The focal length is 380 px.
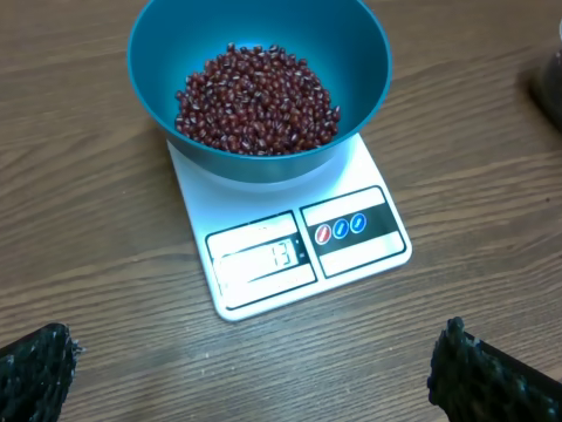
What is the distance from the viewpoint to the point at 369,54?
0.876 ft

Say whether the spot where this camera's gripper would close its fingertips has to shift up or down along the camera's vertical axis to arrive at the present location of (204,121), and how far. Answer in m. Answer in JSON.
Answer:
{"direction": "up", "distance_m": 0.100}

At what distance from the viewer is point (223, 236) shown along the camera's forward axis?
0.892ft

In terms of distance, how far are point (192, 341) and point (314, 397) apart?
0.295 ft

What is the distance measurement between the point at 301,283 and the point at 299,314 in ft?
0.080

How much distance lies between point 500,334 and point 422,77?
24.4 centimetres

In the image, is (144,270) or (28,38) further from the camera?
(28,38)

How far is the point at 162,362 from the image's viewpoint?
0.251 metres

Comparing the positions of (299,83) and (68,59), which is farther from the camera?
(68,59)

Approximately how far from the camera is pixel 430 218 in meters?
0.318

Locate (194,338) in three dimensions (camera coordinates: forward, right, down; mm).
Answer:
(260, -60, 88)

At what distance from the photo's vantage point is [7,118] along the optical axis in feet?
1.046

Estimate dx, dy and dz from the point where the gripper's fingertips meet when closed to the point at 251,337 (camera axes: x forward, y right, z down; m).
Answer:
(0.169, -0.015, 0.054)

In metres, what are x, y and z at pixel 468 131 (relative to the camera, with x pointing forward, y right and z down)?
(0.360, 0.173, -0.073)

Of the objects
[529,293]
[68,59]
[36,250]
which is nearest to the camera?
[36,250]

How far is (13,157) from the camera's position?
11.95 inches

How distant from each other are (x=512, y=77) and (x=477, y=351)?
401mm

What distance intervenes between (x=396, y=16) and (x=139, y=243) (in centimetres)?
35.7

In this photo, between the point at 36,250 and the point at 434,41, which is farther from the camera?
the point at 434,41

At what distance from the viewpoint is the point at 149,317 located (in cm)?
26.3

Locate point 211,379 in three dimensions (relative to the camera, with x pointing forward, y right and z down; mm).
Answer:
(251, -47, 112)

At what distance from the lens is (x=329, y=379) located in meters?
0.259

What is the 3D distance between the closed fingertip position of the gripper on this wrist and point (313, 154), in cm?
13.8

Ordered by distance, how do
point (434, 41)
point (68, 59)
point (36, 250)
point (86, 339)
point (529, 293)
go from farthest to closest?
point (434, 41)
point (68, 59)
point (529, 293)
point (36, 250)
point (86, 339)

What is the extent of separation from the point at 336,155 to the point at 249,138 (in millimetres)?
78

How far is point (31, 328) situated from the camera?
25.1cm

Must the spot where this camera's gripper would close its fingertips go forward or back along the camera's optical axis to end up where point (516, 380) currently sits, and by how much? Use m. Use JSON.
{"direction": "back", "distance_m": 0.024}
